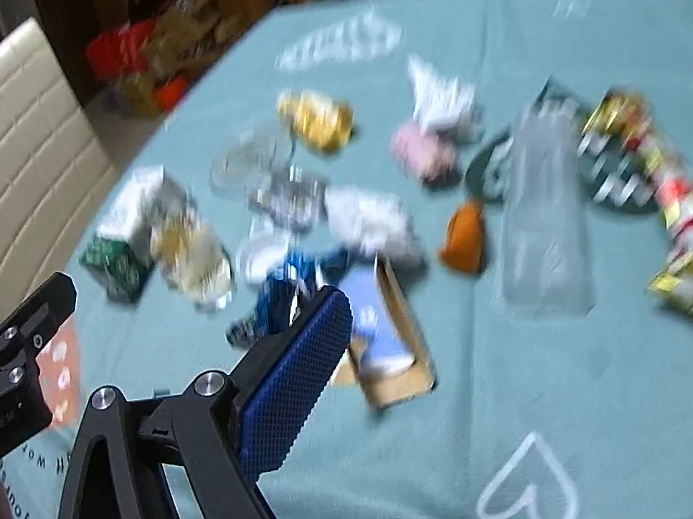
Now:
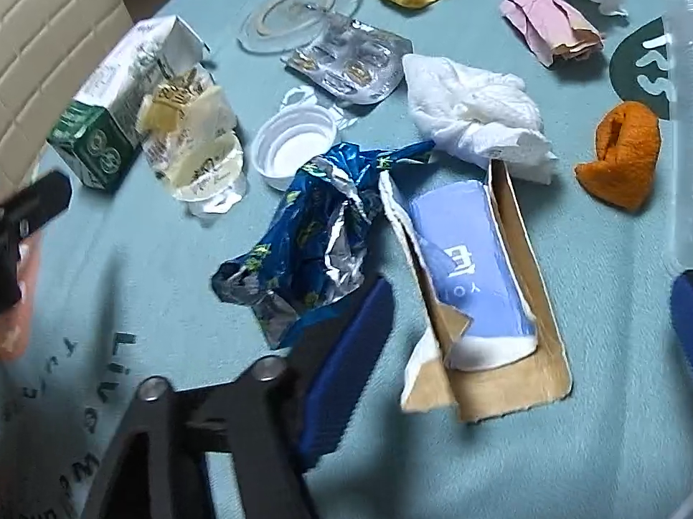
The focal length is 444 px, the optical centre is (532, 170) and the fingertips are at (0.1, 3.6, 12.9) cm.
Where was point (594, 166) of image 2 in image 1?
[441, 249]
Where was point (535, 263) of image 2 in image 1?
[408, 312]
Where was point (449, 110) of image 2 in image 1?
[352, 225]
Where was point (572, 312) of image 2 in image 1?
[436, 340]
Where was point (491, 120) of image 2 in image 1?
[376, 229]
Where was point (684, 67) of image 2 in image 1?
[514, 166]
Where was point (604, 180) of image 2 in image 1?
[449, 257]
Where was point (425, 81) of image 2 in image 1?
[337, 208]
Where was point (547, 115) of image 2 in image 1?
[418, 218]
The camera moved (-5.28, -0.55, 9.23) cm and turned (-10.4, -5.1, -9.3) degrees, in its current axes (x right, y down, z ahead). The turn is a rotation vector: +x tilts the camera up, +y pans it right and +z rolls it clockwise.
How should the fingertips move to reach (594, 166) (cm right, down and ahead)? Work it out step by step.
In image 1: (441, 249)
Lens distortion: small
Without the rotation = (441, 249) rotated by (10.4, 5.1, 9.3) degrees = (478, 155)
Parallax in x = 478 − 594 = -116 px
Pixels from centre = 478 − 532 = -54 px
Depth = (focal length × move right − pixels from centre × move ahead) ÷ parallax = (444 × (-5.28) − (-54) × 9.23) ÷ (-116) = (-2344.32 − (-498.42)) ÷ (-116) = -1845.9 ÷ (-116) = 15.9 cm
Right of the camera = (x − centre x) × depth ÷ focal length = (594 − 532) × 15.9 ÷ 444 = 2.2 cm
Down from the camera = (y − centre y) × depth ÷ focal length = (166 − 170) × 15.9 ÷ 444 = -0.1 cm
From the fingertips = (right, down, depth) − fingertips = (2.2, -0.1, 15.9) − (0.1, 3.6, 12.9) = (2.1, -3.7, 3.0) cm
Between the fingers? no
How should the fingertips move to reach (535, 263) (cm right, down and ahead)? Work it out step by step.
In image 1: (408, 312)
Lens distortion: too large to triangulate
Estimated depth ≈ 13.7 cm
Right of the camera = (x − centre x) × depth ÷ focal length = (535 − 532) × 13.7 ÷ 444 = 0.1 cm
Down from the camera = (y − centre y) × depth ÷ focal length = (263 − 170) × 13.7 ÷ 444 = 2.9 cm
From the fingertips = (right, down, depth) − fingertips = (0.1, 2.9, 13.7) − (0.1, 3.6, 12.9) = (0.0, -0.7, 0.8) cm
Between the fingers? maybe
